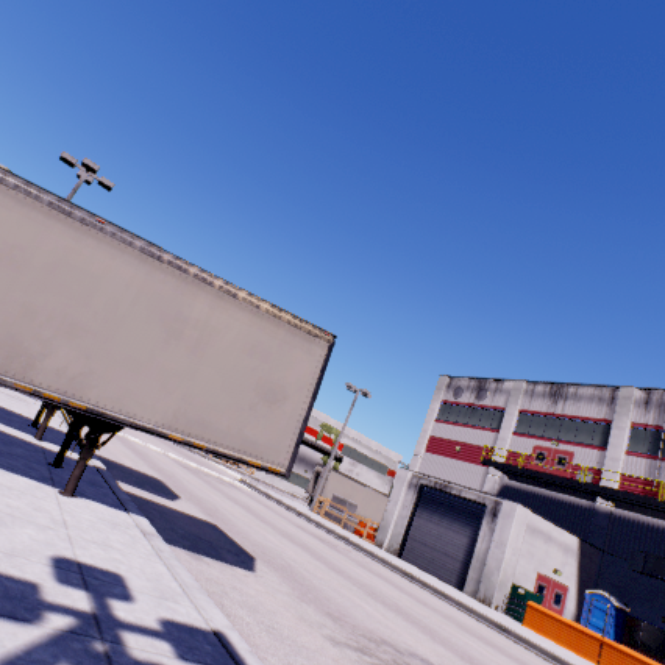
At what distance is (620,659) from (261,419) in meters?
19.2

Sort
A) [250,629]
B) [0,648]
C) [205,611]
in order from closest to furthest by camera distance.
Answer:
[0,648] → [205,611] → [250,629]

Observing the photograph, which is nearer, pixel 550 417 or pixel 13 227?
pixel 13 227

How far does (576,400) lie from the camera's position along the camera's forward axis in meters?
35.2

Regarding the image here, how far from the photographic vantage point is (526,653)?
16787 mm

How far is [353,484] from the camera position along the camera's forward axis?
47.0 metres

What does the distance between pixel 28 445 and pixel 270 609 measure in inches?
244

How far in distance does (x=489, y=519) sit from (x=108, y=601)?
83.5ft

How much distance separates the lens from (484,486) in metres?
37.4

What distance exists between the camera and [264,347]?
9.25 m

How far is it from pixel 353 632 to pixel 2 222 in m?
8.58

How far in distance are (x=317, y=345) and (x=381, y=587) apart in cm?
1014

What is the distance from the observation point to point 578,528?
31.3m

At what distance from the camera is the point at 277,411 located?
9.36m

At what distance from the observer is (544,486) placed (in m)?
34.0

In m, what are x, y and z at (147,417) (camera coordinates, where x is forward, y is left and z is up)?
(8.10, 2.98, -1.35)

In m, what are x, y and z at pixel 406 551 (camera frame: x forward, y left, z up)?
(30.31, -4.27, -12.66)

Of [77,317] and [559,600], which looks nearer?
[77,317]

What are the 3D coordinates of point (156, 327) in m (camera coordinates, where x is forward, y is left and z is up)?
(8.20, 2.91, 0.11)

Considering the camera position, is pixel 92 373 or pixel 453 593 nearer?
pixel 92 373

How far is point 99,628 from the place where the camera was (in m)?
3.97

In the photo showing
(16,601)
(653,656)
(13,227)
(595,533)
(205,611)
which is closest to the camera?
(16,601)

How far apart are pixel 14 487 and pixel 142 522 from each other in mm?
2095
